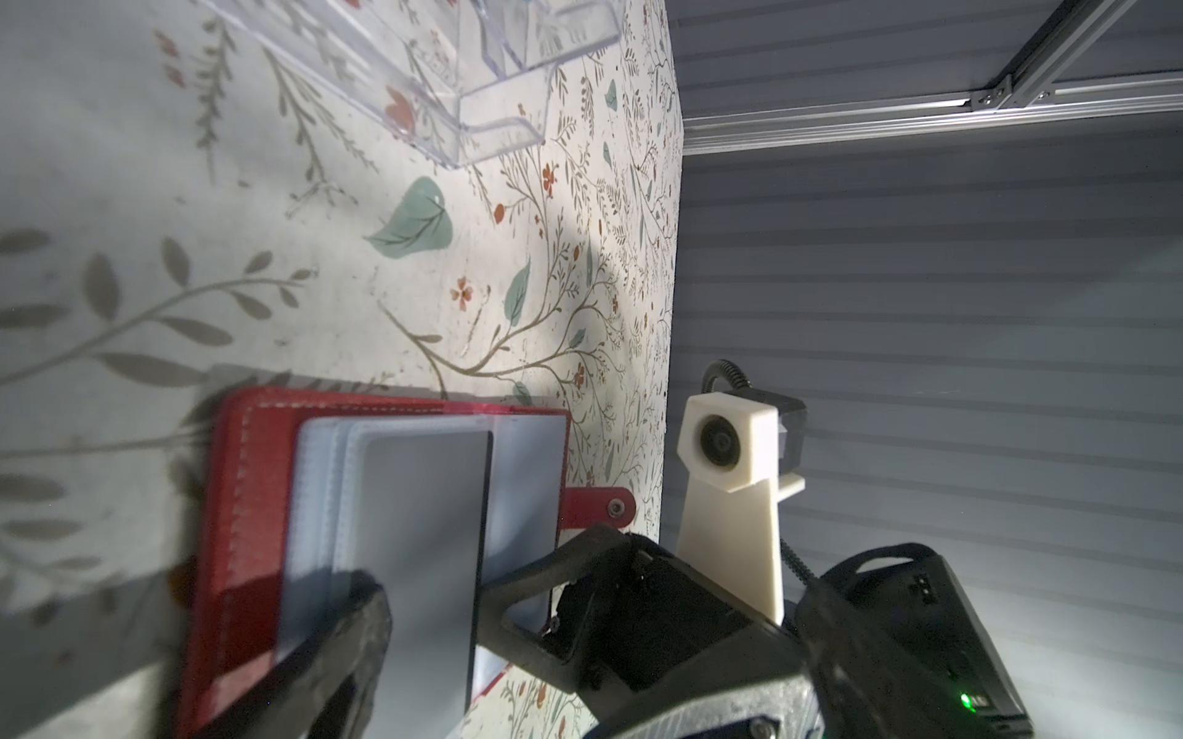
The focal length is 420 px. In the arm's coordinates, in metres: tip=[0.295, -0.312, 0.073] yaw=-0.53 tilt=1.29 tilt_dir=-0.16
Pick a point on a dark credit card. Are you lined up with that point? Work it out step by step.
Dark credit card: pixel (424, 511)
Going straight down, the gripper lands at: (406, 573)
Error right in the picture: about 0.007 m
Error up in the picture: about 0.013 m
Picture right, in the arm's axes = (cos(yaw), sin(yaw)) = (cos(-0.53), sin(-0.53)) = (0.863, -0.506)
Picture up, in the arm's axes = (-sin(yaw), cos(yaw)) = (0.506, 0.863)
Move = error right * picture right + error up * picture up = 0.007 * (0.863, -0.506) + 0.013 * (0.506, 0.863) = (0.013, 0.008) m
Target = tip + move = (0.295, -0.312) + (0.013, 0.008) = (0.308, -0.304) m
Distance to move = sqrt(0.013^2 + 0.008^2) = 0.015 m
Lined up (within 0.02 m)? 0.015 < 0.02, so yes
